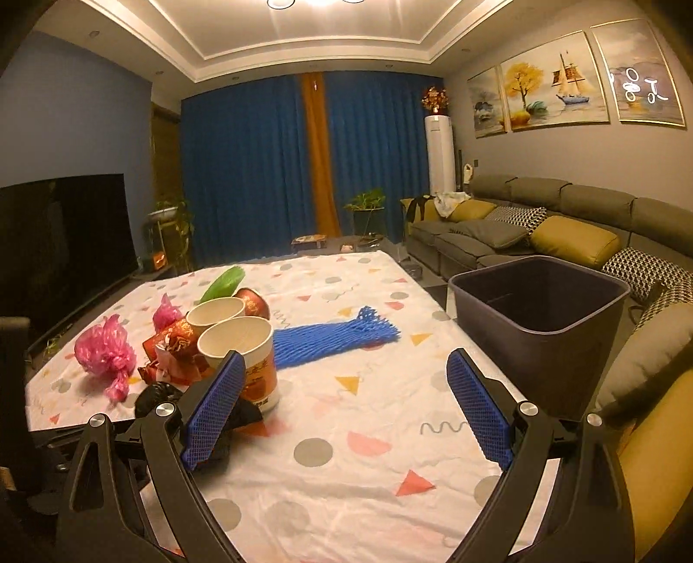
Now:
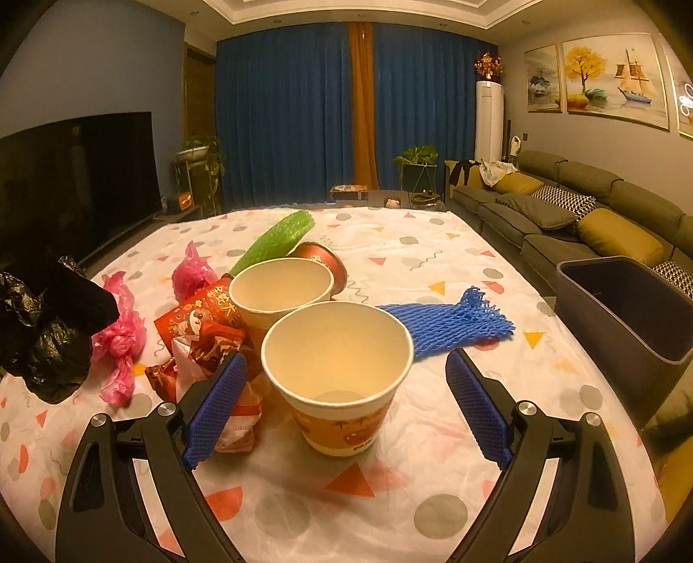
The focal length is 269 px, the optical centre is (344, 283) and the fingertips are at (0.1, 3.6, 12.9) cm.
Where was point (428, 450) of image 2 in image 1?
[310, 411]
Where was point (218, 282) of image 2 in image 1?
[182, 318]
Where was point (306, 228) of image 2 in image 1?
[239, 278]
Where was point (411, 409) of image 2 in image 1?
[303, 388]
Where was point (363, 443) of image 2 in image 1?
[261, 400]
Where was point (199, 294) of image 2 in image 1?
[171, 325]
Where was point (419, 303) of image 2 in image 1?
[324, 323]
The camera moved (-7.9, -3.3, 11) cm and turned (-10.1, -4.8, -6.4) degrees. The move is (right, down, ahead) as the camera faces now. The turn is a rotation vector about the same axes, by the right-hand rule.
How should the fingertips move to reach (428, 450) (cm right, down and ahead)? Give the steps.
Match in image 1: (310, 411)
Lens distortion: too large to triangulate
Depth ≈ 14.4 cm
Right of the camera ≈ 5.5 cm
Down from the camera ≈ 10.9 cm
From the fingertips = (right, down, depth) - fingertips = (5.5, 10.9, 14.4) - (0.1, 3.6, 12.9) = (5.4, 7.3, 1.5) cm
Is that point where the fingertips would close? no
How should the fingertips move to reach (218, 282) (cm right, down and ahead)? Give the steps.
Match in image 1: (182, 318)
Lens distortion: too large to triangulate
Depth ≈ 22.2 cm
Right of the camera ≈ -11.4 cm
Down from the camera ≈ -0.1 cm
From the fingertips = (right, down, depth) - fingertips = (-11.4, -0.1, 22.2) - (0.1, 3.6, 12.9) = (-11.5, -3.7, 9.3) cm
Is that point where the fingertips would close? no
